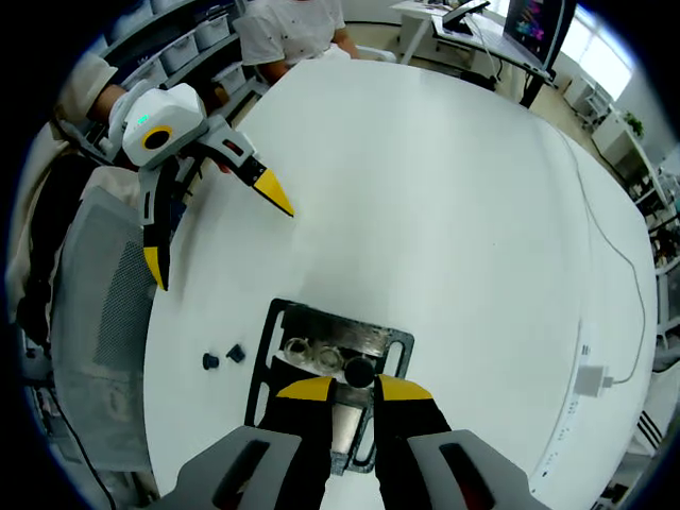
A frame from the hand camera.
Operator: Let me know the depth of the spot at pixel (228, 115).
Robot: About 1.153 metres
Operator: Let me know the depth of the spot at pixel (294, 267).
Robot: About 0.217 metres
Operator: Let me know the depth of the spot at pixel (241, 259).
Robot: About 0.221 metres
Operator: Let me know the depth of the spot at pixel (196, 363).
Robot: About 0.194 metres
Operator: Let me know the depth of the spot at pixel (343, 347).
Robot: About 0.153 metres
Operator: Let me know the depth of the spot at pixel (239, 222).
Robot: About 0.233 metres
